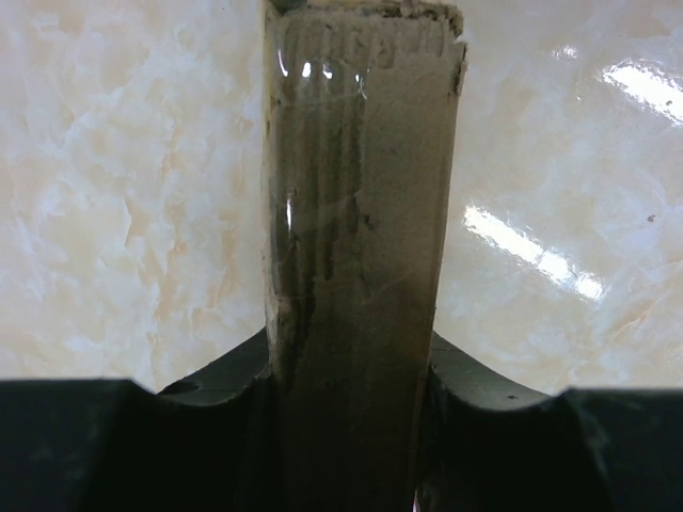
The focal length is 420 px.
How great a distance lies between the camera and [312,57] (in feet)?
0.214

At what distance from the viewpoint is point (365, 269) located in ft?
0.248

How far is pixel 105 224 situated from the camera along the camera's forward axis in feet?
0.774

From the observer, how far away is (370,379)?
0.082 meters

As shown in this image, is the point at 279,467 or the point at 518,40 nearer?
the point at 279,467

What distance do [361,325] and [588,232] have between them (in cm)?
15.6

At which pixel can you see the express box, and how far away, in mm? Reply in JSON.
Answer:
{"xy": [358, 213], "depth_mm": 73}

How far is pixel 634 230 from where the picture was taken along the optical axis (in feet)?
0.605

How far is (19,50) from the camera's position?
21.8 cm

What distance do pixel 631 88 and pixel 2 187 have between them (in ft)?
1.082

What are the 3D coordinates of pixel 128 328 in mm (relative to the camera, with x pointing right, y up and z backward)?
(-133, -43, -252)

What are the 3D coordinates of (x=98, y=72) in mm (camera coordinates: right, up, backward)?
(-128, 96, -213)

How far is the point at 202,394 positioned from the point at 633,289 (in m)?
0.199

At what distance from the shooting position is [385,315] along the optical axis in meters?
0.078

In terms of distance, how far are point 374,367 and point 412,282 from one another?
0.019m

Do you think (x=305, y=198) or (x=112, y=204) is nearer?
(x=305, y=198)

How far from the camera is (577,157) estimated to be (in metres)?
0.181

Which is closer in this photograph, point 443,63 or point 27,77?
point 443,63
